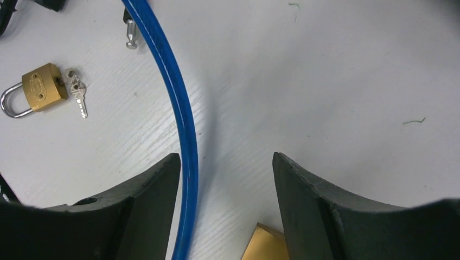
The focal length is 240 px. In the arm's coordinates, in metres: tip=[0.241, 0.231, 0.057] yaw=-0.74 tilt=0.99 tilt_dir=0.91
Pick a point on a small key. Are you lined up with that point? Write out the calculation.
Small key: pixel (77, 88)
Spot straight below the gripper: (233, 156)
Gap right in the picture ≈ -0.146 m
Gap up in the picture ≈ 0.062 m
Picture right, in the arm's axes = (cos(yaw), sin(yaw)) = (cos(-0.74), sin(-0.74)) = (0.738, -0.674)
Picture up, in the arm's axes = (-sin(yaw), cos(yaw)) = (0.674, 0.738)
Move = gap right × picture right + gap up × picture up = -0.146 × (0.738, -0.674) + 0.062 × (0.674, 0.738) = (-0.066, 0.144) m
Target = tip + move = (0.241, 0.231) + (-0.066, 0.144) = (0.175, 0.375) m
Distance to move = √((-0.066)² + 0.144²) = 0.158 m
Lined up (within 0.02 m)? 0.158 ≥ 0.02, so no
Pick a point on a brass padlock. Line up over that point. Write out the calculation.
Brass padlock: pixel (42, 84)
Spot straight below the gripper: (233, 156)
Gap right in the picture ≈ -0.172 m
Gap up in the picture ≈ 0.064 m
Picture right, in the arm's axes = (cos(yaw), sin(yaw)) = (cos(-0.74), sin(-0.74)) = (0.738, -0.674)
Picture up, in the arm's axes = (-sin(yaw), cos(yaw)) = (0.674, 0.738)
Move = gap right × picture right + gap up × picture up = -0.172 × (0.738, -0.674) + 0.064 × (0.674, 0.738) = (-0.084, 0.163) m
Target = tip + move = (0.241, 0.231) + (-0.084, 0.163) = (0.157, 0.394) m
Distance to move = √((-0.084)² + 0.163²) = 0.183 m
Already lined up (within 0.02 m)? 0.183 ≥ 0.02, so no
